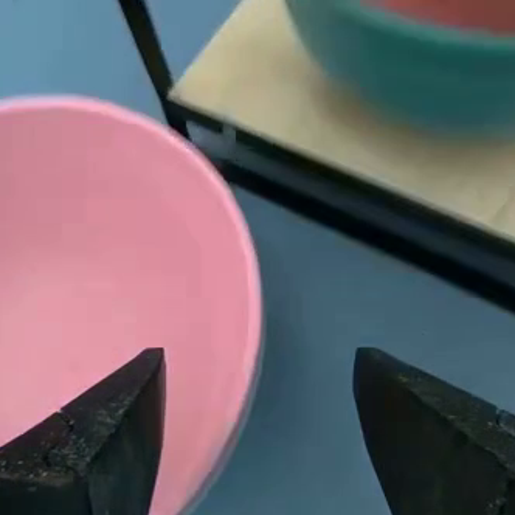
To face the green bowl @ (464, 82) head-on, the arm should shift in its camera frame up.
The green bowl lies at roughly 133 mm from the camera.
Horizontally, the green bowl is offset from the gripper to the right.
